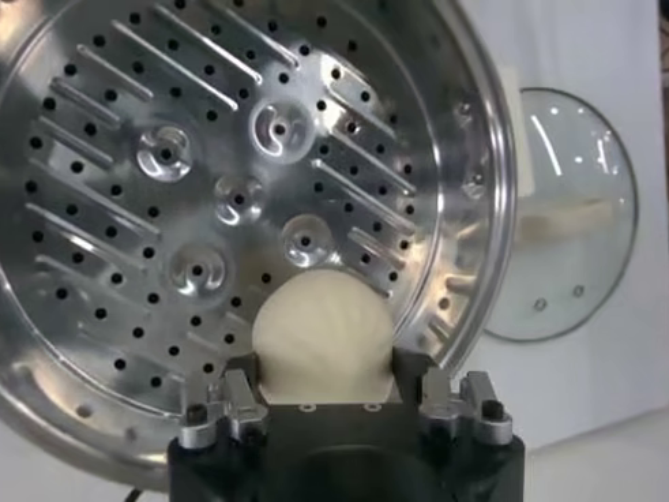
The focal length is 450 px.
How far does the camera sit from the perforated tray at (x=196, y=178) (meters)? 0.273
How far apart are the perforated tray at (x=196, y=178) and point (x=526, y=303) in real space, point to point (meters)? 0.407
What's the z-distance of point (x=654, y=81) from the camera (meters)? 0.569
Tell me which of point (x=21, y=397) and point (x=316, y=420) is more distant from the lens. point (x=21, y=397)
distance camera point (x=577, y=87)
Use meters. 0.534
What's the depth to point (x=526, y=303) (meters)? 0.523
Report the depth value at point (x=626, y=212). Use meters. 0.563
